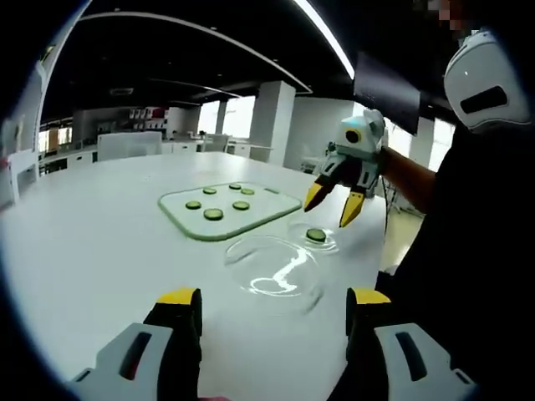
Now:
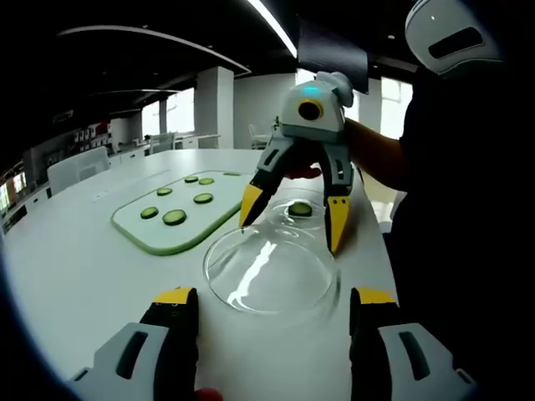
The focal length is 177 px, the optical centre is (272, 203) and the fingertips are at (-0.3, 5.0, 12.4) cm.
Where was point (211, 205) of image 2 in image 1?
[246, 213]
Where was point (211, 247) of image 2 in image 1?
[233, 244]
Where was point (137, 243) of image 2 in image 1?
[179, 226]
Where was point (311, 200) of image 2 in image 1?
[329, 229]
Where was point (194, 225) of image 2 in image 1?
[229, 224]
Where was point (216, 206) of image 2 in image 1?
[250, 214]
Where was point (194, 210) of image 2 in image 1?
[231, 213]
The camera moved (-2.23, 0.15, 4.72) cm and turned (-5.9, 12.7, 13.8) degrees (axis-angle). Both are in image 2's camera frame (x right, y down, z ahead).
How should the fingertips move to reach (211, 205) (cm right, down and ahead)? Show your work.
In image 1: (246, 213)
Lens distortion: small
Without the rotation = (246, 213) rotated by (5.9, -12.7, -13.8) degrees = (205, 206)
Parallax in x = 205 - 211 = -6 px, too small to triangulate
Estimated depth ≈ 24.6 cm
Right of the camera ≈ -8.8 cm
Down from the camera ≈ 0.3 cm
Offset = (right, down, depth) - fingertips = (-8.8, 0.3, 24.6) - (-0.3, 5.0, 12.4) = (-8.5, -4.7, 12.2) cm
Would closing now pinch that exact spot? no
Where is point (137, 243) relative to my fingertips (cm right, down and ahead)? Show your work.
In image 1: (179, 226)
Lens distortion: too large to triangulate
Estimated depth ≈ 15.6 cm
Right of the camera ≈ -15.6 cm
Down from the camera ≈ 4.6 cm
Offset = (right, down, depth) - fingertips = (-15.6, 4.6, 15.6) - (-0.3, 5.0, 12.4) = (-15.3, -0.4, 3.2) cm
Would closing now pinch that exact spot? no
